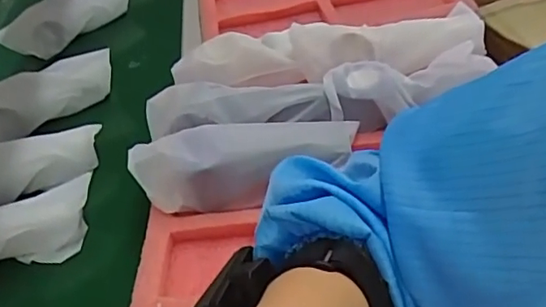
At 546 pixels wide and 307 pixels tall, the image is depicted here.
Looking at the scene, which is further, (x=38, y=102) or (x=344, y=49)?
(x=38, y=102)

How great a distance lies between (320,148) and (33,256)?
0.918 feet

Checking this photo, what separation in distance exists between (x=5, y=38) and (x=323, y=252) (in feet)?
1.92

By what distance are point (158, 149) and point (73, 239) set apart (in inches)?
4.77

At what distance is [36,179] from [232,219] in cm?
22.3

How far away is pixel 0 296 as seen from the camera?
51.2 cm

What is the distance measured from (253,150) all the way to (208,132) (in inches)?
1.76

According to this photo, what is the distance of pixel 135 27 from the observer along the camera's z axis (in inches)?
32.49

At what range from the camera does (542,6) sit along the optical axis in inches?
48.03

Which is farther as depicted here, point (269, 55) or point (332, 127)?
point (269, 55)

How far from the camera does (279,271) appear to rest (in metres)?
0.31

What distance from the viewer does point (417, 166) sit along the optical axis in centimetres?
31.4

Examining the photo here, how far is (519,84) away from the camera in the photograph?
0.27 metres

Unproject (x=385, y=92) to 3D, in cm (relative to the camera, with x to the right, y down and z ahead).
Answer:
(10.1, -5.4, 50.6)

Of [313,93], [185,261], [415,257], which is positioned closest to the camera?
[415,257]

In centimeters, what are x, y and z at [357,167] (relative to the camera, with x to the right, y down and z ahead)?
(5.9, 1.0, 39.5)

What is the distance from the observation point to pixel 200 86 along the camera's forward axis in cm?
54.9

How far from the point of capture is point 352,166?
1.313ft

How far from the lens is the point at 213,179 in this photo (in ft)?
1.54

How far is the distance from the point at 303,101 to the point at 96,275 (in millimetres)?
268

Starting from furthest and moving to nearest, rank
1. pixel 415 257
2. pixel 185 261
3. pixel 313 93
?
pixel 313 93 → pixel 185 261 → pixel 415 257

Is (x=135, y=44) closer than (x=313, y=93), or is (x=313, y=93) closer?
(x=313, y=93)

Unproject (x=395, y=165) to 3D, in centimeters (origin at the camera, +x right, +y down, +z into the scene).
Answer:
(7.0, 0.7, 32.6)
